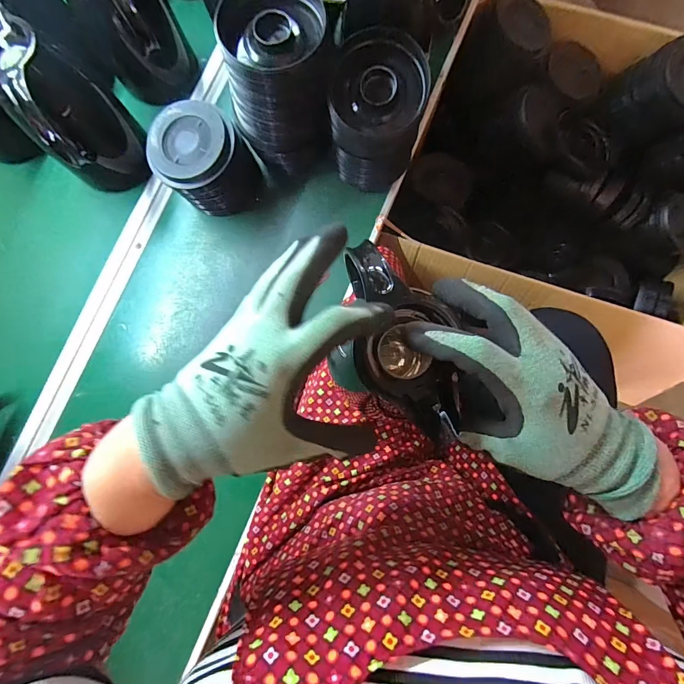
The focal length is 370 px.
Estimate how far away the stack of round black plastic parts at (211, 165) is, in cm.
53.8
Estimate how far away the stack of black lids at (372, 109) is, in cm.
50.1
